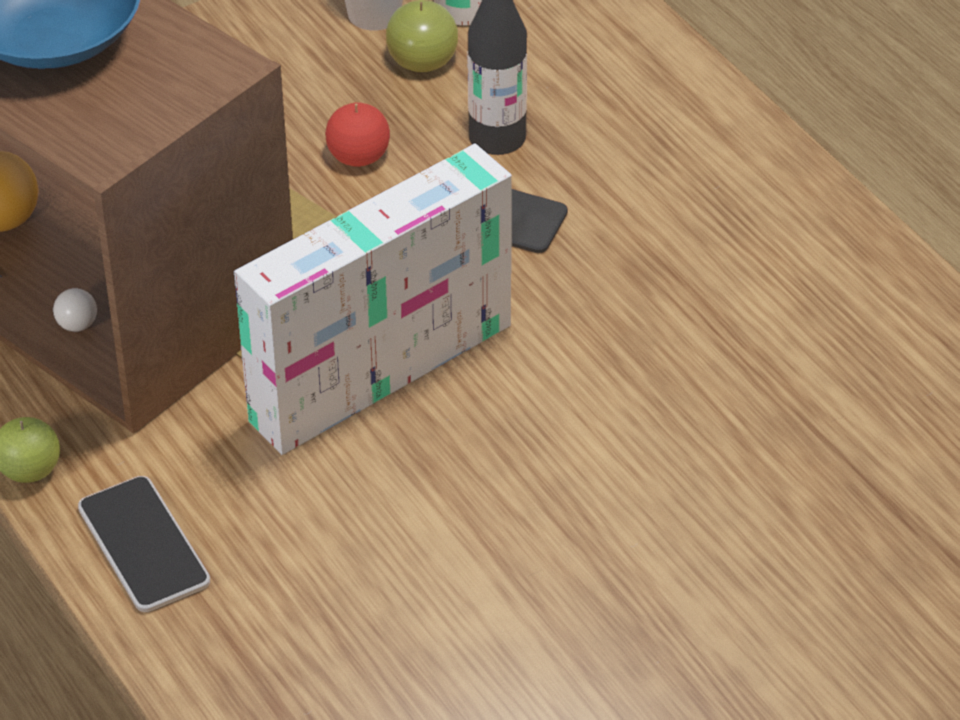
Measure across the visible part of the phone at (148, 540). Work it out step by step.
True size ≈ 7.1 cm
Edge pixels: (110, 563), (176, 524)
Size in the image = √((176 - 110)² + (563 - 524)²) = 77 px
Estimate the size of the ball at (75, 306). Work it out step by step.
True size ≈ 4.0 cm
Edge pixels: (75, 288), (75, 330)
Size in the image = 330 - 288 = 42 px
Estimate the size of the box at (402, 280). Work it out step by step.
True size ≈ 28.7 cm
Edge pixels: (244, 370), (511, 220)
Size in the image = √((511 - 244)² + (370 - 220)²) = 306 px
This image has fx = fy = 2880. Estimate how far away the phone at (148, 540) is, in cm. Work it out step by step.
Distance = focal length × true size / size in the image = 2880 × 7.1 / 77 = 265.6 cm
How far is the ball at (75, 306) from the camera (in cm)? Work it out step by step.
Distance = focal length × true size / size in the image = 2880 × 4.0 / 42 = 274.3 cm
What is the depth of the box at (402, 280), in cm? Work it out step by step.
Distance = focal length × true size / size in the image = 2880 × 28.7 / 306 = 270.1 cm
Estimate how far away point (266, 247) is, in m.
2.720
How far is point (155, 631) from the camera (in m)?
2.541
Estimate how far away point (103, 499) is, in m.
2.636
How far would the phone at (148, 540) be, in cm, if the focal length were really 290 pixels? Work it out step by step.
Distance = focal length × true size / size in the image = 290 × 7.1 / 77 = 26.7 cm
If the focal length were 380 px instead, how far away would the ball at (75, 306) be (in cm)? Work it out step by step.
Distance = focal length × true size / size in the image = 380 × 4.0 / 42 = 36.2 cm
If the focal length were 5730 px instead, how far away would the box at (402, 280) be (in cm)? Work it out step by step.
Distance = focal length × true size / size in the image = 5730 × 28.7 / 306 = 537.4 cm
